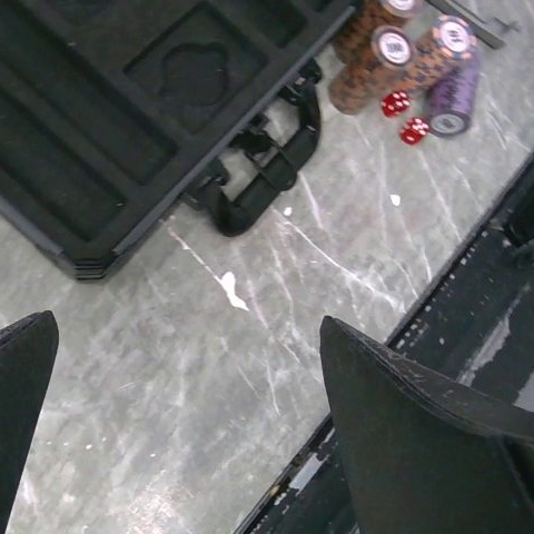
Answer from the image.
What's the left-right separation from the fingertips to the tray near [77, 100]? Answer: left by 8.5 cm
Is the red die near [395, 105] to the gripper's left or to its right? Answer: right
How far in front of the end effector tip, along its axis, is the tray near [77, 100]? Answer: 21.8 cm
